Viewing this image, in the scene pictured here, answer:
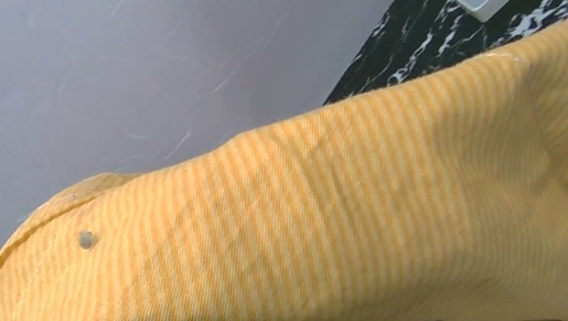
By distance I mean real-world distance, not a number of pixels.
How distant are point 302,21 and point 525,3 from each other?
31.1cm

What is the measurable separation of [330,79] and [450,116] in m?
0.720

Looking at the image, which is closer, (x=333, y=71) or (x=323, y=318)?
(x=323, y=318)

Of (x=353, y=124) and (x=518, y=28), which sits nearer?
(x=353, y=124)

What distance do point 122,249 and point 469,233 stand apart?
0.069 meters

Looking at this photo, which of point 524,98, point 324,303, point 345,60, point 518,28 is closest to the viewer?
point 324,303

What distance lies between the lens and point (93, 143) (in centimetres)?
69.6

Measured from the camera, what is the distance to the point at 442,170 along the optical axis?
101 millimetres

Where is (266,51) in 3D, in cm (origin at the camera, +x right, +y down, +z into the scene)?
(-3.0, -16.9, 76.7)

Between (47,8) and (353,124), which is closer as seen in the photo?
(353,124)

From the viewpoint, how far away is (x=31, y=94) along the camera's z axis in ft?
2.086

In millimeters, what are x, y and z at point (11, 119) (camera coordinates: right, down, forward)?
(-379, -58, 634)

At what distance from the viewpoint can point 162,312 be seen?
0.076 metres

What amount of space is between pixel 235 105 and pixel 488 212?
0.688m

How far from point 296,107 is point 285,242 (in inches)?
29.40

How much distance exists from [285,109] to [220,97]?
118 mm

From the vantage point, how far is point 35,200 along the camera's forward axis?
68.6cm

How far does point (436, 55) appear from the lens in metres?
0.647

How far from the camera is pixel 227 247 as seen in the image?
0.083 m

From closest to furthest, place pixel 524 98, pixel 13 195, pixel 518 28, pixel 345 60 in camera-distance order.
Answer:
pixel 524 98 < pixel 518 28 < pixel 13 195 < pixel 345 60

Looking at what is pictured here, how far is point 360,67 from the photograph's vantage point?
74.9 centimetres

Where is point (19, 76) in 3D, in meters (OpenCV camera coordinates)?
(-0.358, -0.114, 0.622)

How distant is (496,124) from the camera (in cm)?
11.0
